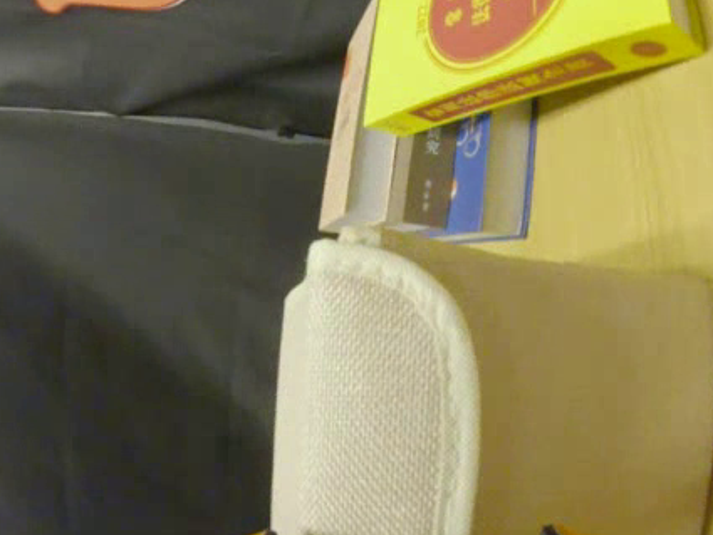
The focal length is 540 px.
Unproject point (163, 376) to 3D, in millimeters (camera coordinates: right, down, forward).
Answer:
(-365, 226, 948)

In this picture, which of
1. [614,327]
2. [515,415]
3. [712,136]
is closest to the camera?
[515,415]

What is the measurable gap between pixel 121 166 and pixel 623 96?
3.036 ft

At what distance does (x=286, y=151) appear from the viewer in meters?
1.012

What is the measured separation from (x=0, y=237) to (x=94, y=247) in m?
0.229

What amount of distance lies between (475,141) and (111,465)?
3.095ft

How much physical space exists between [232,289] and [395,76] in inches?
26.76

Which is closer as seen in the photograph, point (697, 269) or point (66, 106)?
point (697, 269)

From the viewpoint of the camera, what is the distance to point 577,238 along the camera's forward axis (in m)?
0.321

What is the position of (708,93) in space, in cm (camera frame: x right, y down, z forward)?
(17.5, -10.7, 21.9)

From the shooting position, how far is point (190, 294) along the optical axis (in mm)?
969

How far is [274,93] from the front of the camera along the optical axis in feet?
2.913

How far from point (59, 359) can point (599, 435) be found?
3.332 ft

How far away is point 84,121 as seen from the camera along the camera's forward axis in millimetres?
963

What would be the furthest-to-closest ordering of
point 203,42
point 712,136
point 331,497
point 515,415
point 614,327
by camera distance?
1. point 203,42
2. point 712,136
3. point 614,327
4. point 515,415
5. point 331,497

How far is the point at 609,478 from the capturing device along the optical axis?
6.23 inches

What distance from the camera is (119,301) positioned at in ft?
3.114

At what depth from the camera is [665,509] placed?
167 millimetres

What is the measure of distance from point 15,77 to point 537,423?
3.745 ft

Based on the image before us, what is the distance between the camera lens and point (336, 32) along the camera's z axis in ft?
2.315

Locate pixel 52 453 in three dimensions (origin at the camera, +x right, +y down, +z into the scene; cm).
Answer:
(-61.8, 40.6, 89.1)
